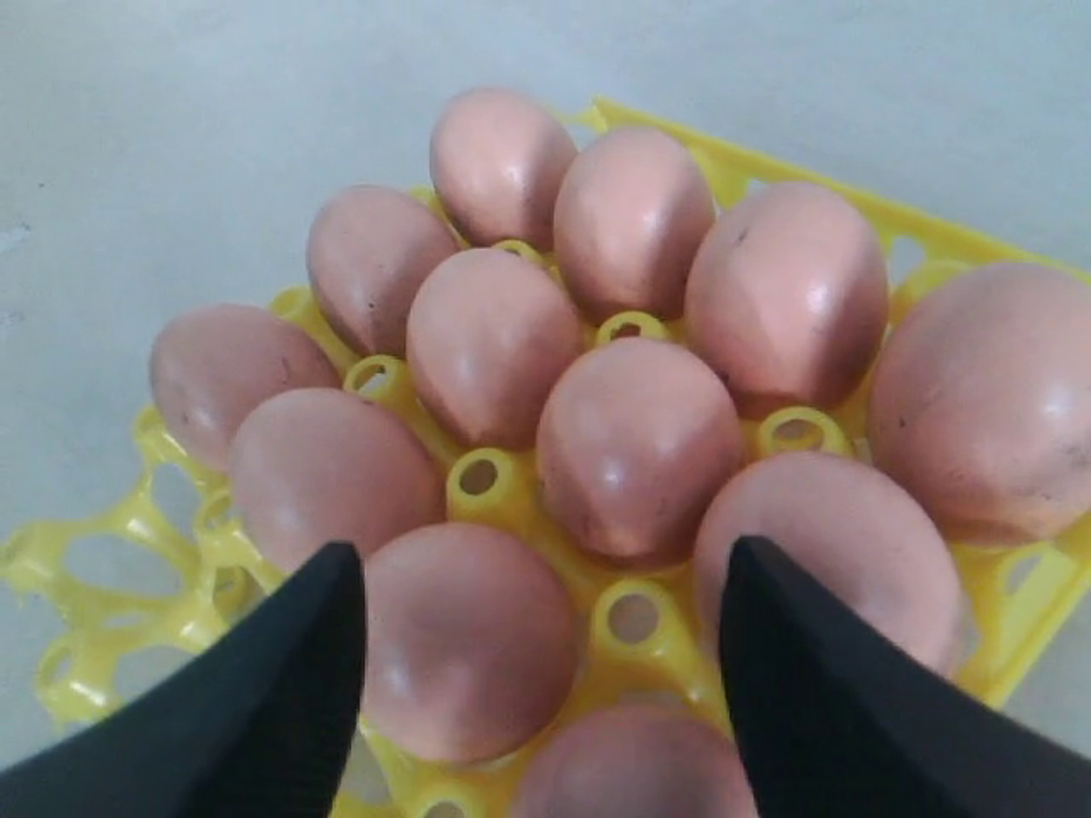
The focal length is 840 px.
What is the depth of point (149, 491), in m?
0.271
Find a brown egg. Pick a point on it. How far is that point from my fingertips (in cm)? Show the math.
Where the fingertips would meet: pixel (539, 597), depth ≈ 12.0 cm
Brown egg: pixel (634, 213), depth ≈ 19.6 cm
Forward = object depth − fingertip depth = 19.6 − 12.0 = 7.6 cm
Right of the fingertips ≈ 2.2 cm
Down from the fingertips ≈ -6.9 cm
Total distance = √(forward² + right² + down²) = √(7.6² + 2.2² + (-6.9)²) = 10.5 cm
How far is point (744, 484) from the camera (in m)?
0.143
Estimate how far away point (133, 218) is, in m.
0.408
